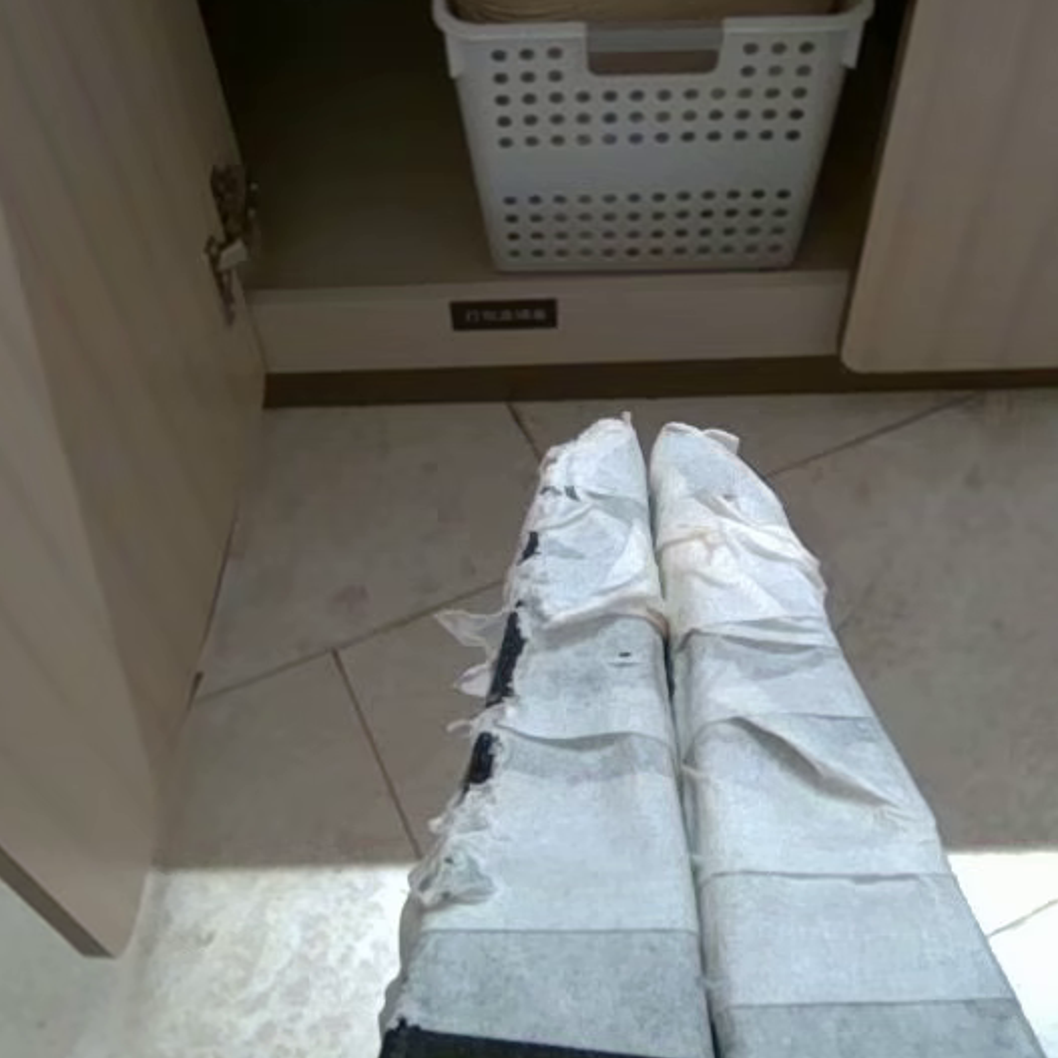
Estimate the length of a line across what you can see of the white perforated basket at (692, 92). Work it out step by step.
Actual size ≈ 23.4 cm
Endpoints: (468, 131), (852, 65)
Size in the image = sqrt((852 - 468)^2 + (131 - 65)^2) = 390 px
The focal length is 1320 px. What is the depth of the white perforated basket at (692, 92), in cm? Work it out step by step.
Depth = focal length * actual size / size in the image = 1320 * 23.4 / 390 = 79.2 cm
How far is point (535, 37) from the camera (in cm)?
75.6
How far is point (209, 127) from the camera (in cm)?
79.1
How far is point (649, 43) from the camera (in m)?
0.760
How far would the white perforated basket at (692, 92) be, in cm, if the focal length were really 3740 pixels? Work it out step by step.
Depth = focal length * actual size / size in the image = 3740 * 23.4 / 390 = 224.4 cm
